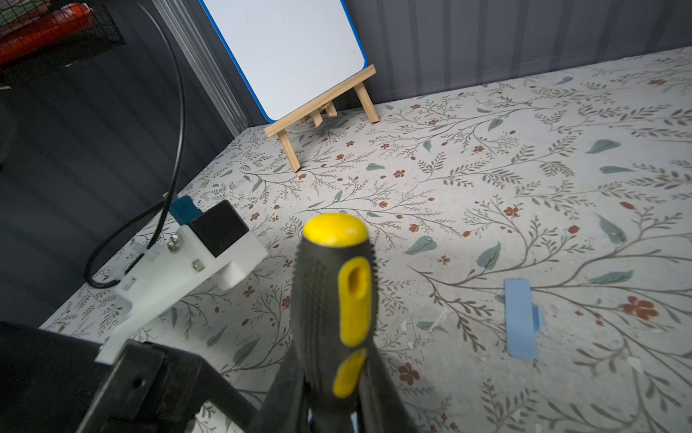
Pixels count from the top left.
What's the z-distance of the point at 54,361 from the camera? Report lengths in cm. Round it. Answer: Approx. 9 cm
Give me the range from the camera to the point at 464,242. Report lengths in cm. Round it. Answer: Approx. 25 cm
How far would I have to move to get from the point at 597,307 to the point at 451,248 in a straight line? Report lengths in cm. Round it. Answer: Approx. 11 cm
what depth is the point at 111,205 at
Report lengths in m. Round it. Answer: Approx. 0.51 m
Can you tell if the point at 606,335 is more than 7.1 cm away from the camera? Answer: Yes
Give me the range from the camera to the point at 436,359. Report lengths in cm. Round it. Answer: Approx. 19 cm
